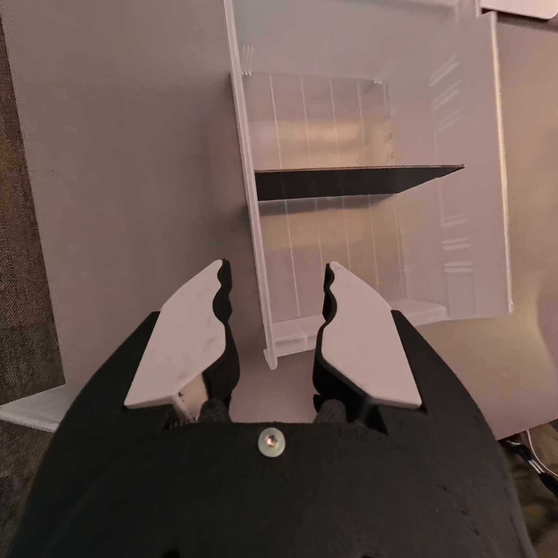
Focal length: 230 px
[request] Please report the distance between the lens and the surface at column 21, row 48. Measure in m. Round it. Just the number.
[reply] 0.20
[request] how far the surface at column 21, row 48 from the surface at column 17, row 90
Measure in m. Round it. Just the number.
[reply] 0.04
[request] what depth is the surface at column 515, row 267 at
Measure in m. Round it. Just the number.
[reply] 0.34
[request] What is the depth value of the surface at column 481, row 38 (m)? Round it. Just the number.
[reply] 0.19
